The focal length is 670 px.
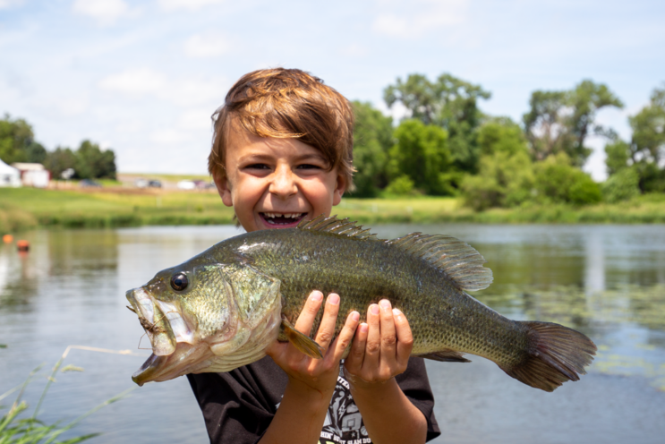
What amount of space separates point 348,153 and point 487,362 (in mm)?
8293

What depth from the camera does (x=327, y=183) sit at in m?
2.56

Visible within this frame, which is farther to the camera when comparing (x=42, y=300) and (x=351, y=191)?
(x=42, y=300)

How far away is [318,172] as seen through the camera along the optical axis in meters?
2.55

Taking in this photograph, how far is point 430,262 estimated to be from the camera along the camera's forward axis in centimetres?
217

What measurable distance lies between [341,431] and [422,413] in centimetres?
31

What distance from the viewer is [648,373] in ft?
30.9

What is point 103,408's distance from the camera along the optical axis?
7.72 metres

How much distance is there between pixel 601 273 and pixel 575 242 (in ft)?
54.0

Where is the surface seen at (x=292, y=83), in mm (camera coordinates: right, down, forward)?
(-159, -545, 2681)

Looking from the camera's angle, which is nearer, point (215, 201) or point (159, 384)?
point (159, 384)

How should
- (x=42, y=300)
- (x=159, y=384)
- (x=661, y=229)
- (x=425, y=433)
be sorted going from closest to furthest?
(x=425, y=433) → (x=159, y=384) → (x=42, y=300) → (x=661, y=229)

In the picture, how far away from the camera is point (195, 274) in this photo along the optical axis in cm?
183

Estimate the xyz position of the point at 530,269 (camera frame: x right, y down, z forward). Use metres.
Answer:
(6.63, 1.61, 22.61)

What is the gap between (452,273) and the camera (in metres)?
2.19

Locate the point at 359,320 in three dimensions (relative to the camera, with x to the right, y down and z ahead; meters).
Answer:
(0.08, 0.29, 1.99)

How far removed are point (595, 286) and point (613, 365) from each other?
29.8ft

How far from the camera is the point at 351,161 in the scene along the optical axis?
2.83 m

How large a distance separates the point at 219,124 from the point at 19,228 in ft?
154

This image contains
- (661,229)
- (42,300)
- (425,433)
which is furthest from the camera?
(661,229)

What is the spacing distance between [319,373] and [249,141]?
0.96 m

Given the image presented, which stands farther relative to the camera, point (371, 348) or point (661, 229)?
point (661, 229)

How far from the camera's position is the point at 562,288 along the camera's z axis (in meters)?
17.7
